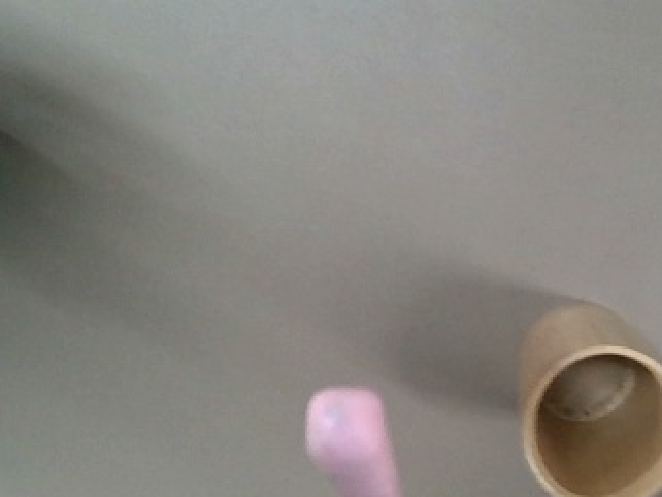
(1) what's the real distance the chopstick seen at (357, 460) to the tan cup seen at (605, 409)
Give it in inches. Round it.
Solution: ~16 inches
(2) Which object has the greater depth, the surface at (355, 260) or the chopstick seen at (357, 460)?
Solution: the surface at (355, 260)
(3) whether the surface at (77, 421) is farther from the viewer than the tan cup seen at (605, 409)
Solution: yes
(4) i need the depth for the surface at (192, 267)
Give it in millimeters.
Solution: ~538 millimeters
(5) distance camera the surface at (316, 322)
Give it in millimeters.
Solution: ~525 millimeters
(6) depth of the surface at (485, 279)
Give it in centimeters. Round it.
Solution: ~50 centimeters
